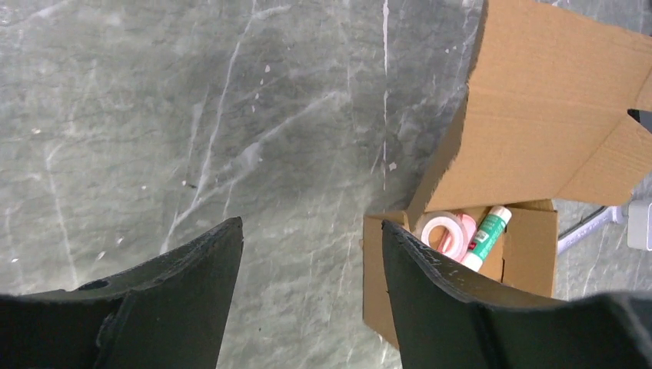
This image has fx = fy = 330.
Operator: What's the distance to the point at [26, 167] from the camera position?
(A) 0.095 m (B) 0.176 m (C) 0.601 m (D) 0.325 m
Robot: (B) 0.176 m
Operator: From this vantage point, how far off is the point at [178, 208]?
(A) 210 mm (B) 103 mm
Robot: (A) 210 mm
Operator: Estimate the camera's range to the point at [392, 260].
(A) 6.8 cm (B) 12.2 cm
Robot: (B) 12.2 cm
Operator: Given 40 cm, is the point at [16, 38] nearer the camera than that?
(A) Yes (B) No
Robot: (A) Yes
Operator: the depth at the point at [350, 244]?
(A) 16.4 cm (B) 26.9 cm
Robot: (B) 26.9 cm
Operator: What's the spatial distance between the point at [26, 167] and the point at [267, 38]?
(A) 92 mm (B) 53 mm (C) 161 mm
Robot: (C) 161 mm
